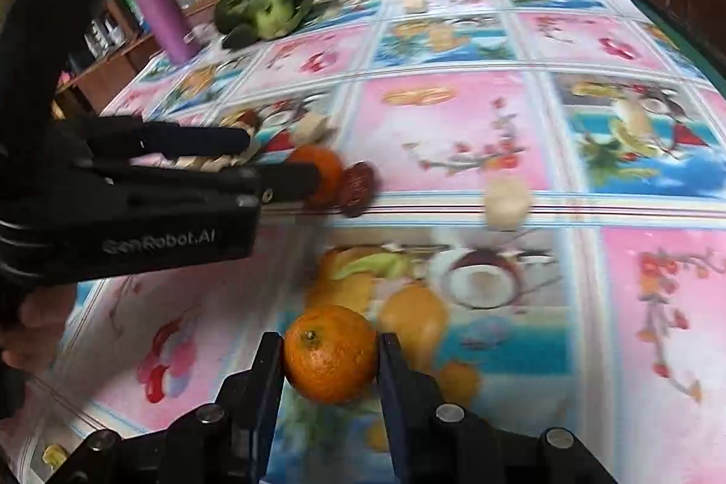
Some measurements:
<question>Can you tell whether the orange at (332, 343) is broader than 58 mm?</question>
<answer>no</answer>
<question>the depth at the orange at (332, 343)?</question>
<answer>around 104 mm</answer>
